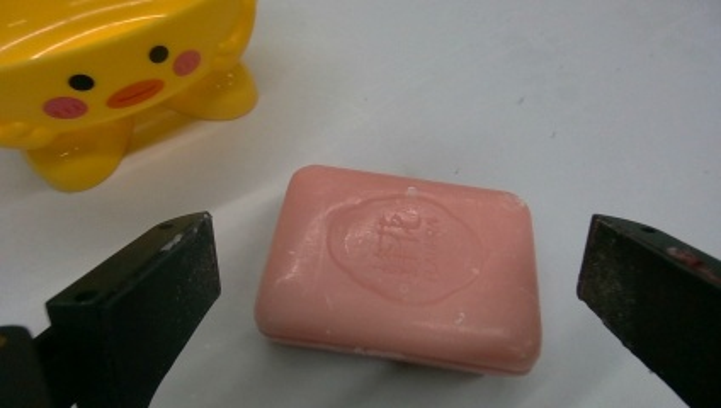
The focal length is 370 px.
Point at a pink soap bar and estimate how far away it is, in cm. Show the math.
Location: (398, 281)
Edges: (270, 250), (536, 288)
Apparent size = √((536 - 270)² + (288 - 250)²) = 269 px
True size ≈ 7.2 cm
Distance from the camera = focal length · true size / apparent size = 370 · 7.2 / 269 = 9.9 cm
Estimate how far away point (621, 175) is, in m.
0.154
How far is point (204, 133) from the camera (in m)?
0.152
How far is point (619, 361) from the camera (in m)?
0.117
